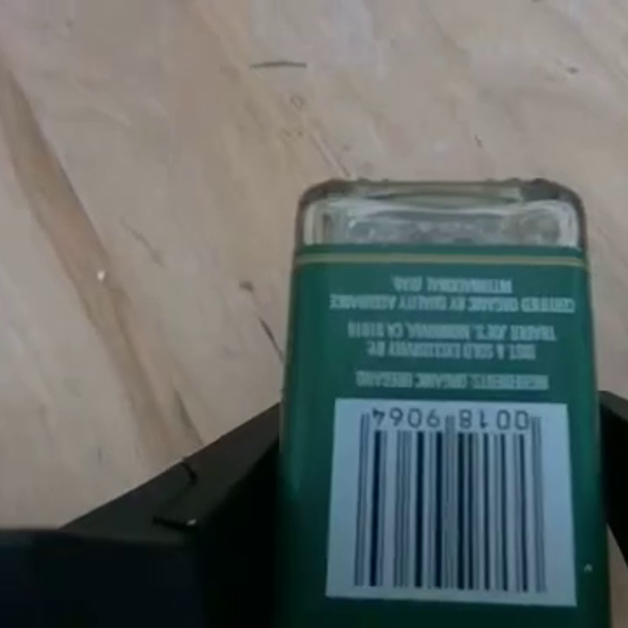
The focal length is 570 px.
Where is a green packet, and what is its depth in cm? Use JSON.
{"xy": [443, 529], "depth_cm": 6.9}
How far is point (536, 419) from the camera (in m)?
0.073
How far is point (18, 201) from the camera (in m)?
0.120
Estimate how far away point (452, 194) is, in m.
0.082
